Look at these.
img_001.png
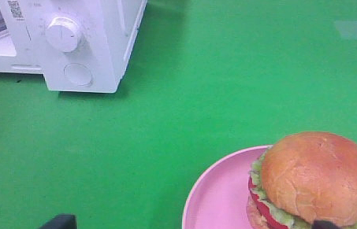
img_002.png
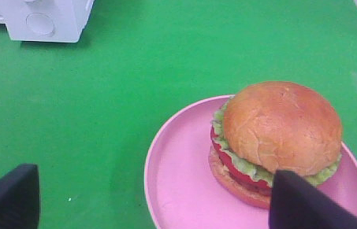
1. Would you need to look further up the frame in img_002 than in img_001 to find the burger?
yes
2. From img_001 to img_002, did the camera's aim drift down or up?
down
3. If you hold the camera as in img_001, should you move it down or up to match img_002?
down
